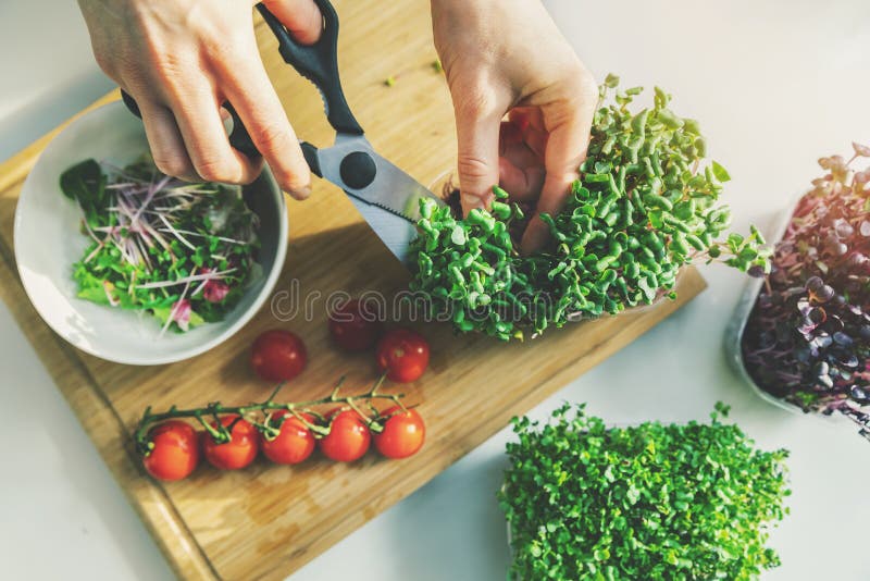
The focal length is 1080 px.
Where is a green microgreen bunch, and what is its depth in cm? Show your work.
Location: (591, 232)
Edges: (414, 291), (724, 173)
Span in the image = √((724 − 414)² + (291 − 173)²) = 332 px
Physical span ≈ 16.2 cm
Depth = focal length × physical span / span in the image = 1080 × 16.2 / 332 = 52.7 cm
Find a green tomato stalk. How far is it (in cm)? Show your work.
Location: (268, 412)
Edges: (137, 428), (402, 404)
Span in the image = √((402 − 137)² + (428 − 404)²) = 266 px
Physical span ≈ 15.2 cm
Depth = focal length × physical span / span in the image = 1080 × 15.2 / 266 = 61.7 cm
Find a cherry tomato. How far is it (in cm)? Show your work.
Location: (172, 450)
Edges: (163, 479), (182, 421)
Span in the image = √((182 − 163)² + (479 − 421)²) = 61 px
Physical span ≈ 3.4 cm
Depth = focal length × physical span / span in the image = 1080 × 3.4 / 61 = 60.2 cm
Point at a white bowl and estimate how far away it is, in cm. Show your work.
Location: (69, 245)
Edges: (23, 188), (243, 325)
Span in the image = √((243 − 23)² + (325 − 188)²) = 259 px
Physical span ≈ 14.7 cm
Depth = focal length × physical span / span in the image = 1080 × 14.7 / 259 = 61.3 cm
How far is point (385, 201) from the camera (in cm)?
56.7
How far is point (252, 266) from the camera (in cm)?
62.7
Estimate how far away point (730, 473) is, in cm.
58.8
